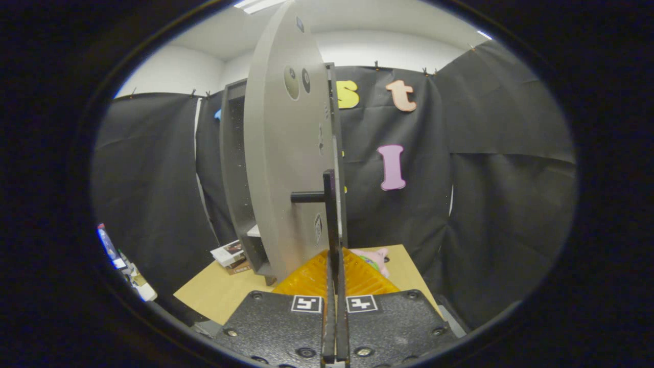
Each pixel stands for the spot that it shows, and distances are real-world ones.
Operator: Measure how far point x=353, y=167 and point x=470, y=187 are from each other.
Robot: 817 millimeters.
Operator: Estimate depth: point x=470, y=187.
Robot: 812 millimeters.
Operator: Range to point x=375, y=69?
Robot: 892 millimeters.
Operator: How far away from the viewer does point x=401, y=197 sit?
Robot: 1058 millimeters.
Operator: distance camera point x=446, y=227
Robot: 1061 millimeters.
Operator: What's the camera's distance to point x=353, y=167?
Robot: 1056 millimeters.
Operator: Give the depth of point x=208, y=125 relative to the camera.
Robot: 956 millimeters.
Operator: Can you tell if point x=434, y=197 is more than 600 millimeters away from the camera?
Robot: Yes.
